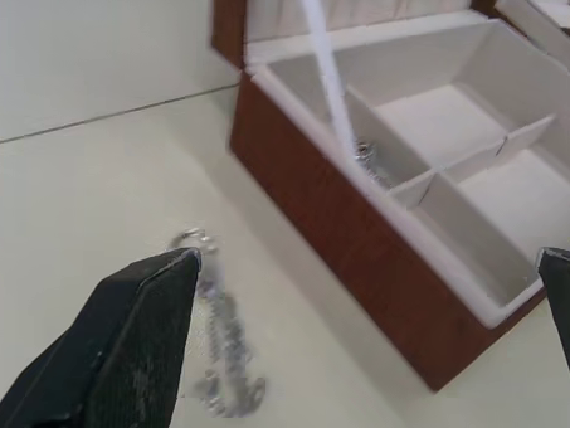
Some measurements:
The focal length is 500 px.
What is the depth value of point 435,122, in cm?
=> It's roughly 33.6 centimetres from the lens.
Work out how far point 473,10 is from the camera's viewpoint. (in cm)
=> I'd say 35.7 centimetres.
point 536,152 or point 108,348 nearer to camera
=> Point 108,348.
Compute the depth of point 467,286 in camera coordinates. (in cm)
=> It's roughly 17.6 centimetres from the lens.
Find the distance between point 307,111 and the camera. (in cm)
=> It's 22.2 centimetres away.
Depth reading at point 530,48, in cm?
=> It's 32.9 centimetres away.
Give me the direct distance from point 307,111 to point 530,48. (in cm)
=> About 20.4 centimetres apart.
